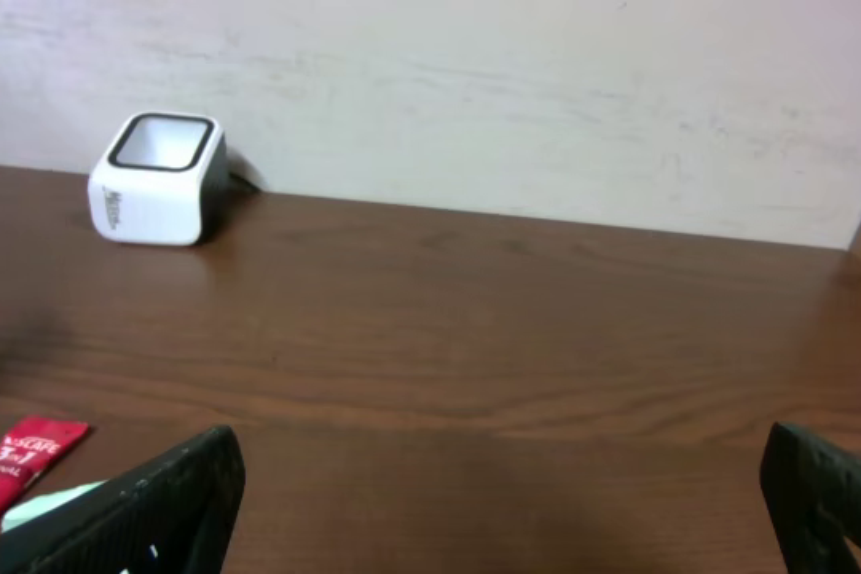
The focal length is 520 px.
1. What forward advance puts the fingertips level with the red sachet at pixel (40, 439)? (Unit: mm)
138
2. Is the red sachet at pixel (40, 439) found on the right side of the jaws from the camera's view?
nope
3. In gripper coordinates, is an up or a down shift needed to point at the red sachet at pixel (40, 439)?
down
